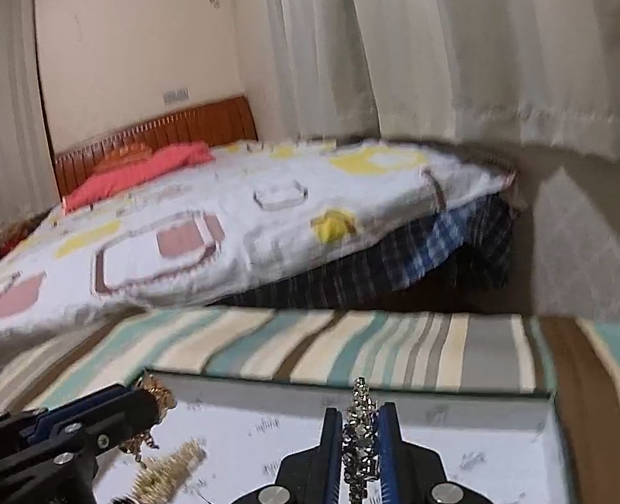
Input: Guess how far point (x=489, y=356) is from the lens. (in mm) Format: JSON
Output: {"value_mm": 279}
Input: Which of point (x=437, y=498) and point (x=200, y=491) is at the front, depth-wise? Format: JSON
Output: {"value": "point (x=437, y=498)"}
Input: Please determine whether point (x=229, y=146) is closer to the camera than point (x=489, y=332). Format: JSON
Output: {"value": false}
Input: Give an estimate of the distance between point (x=489, y=356) and point (x=489, y=332). (in mm) Format: JSON
Output: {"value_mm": 65}
